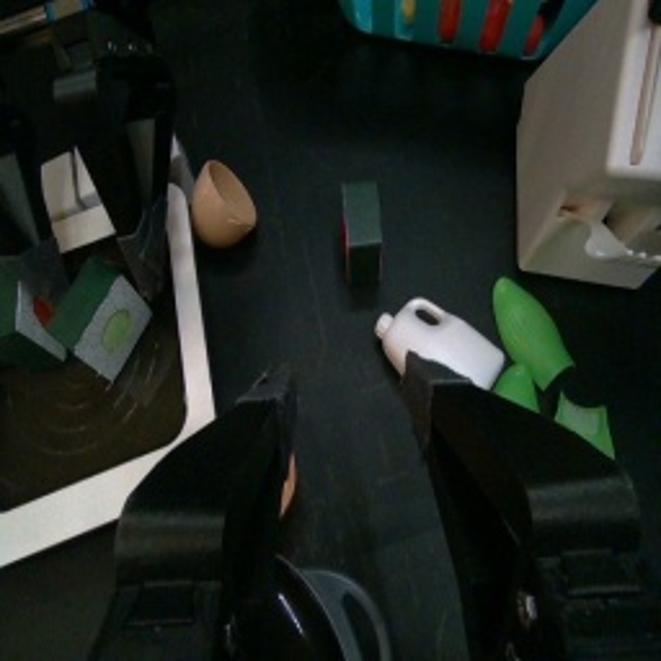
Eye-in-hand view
Q1. Depth comparison between pixel (47, 429) and the bare table at (311, 156): which is farther? Answer in JSON.
A1. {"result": "bare table at (311, 156)"}

Q2. Distance of pixel (184, 225) from the lens (cm)? Answer in JSON.
A2. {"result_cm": 24.2}

Q3. Camera distance of pixel (367, 163) (cm)? Answer in JSON.
A3. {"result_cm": 27.9}

Q4. What's the distance to pixel (466, 169) from the camera position (cm)? Answer in JSON.
A4. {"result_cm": 27.1}

Q5. In terms of distance from the camera, does pixel (192, 272) exceed pixel (486, 494)? Answer in JSON.
A5. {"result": true}

